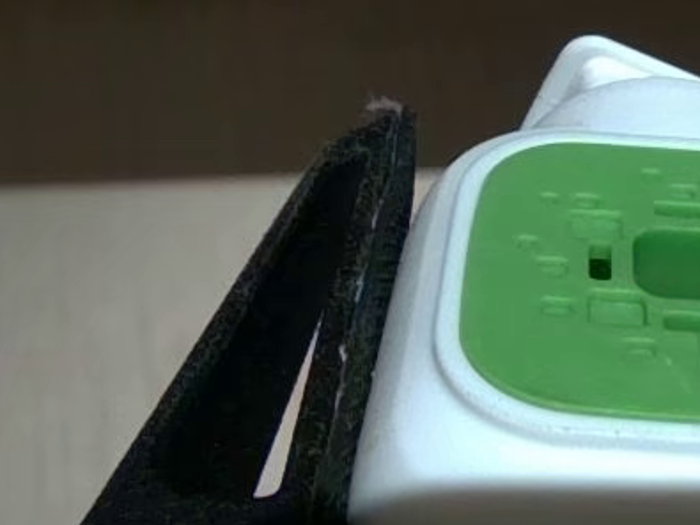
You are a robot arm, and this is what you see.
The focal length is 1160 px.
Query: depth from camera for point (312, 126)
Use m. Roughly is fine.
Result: 0.31
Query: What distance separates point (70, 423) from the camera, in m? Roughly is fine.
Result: 0.29
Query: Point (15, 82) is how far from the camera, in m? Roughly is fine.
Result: 0.32
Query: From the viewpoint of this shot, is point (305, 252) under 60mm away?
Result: Nope.
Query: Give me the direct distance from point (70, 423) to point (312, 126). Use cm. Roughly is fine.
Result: 9
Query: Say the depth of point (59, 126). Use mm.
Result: 318
